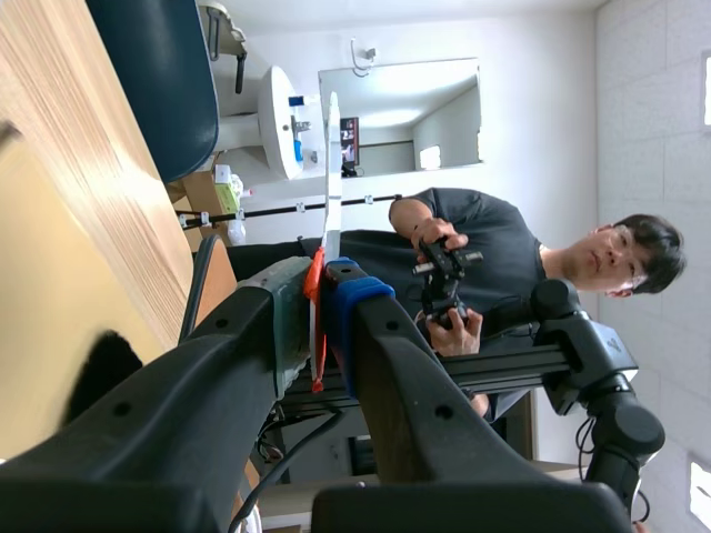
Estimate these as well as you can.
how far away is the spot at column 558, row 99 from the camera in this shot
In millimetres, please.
Approximately 2482 millimetres
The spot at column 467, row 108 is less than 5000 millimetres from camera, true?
Yes
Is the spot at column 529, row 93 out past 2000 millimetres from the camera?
Yes
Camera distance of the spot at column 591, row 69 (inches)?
Approximately 96.6 inches
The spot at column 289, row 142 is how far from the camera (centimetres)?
Approximately 237.1 centimetres
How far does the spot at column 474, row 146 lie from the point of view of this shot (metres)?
Approximately 2.589 metres
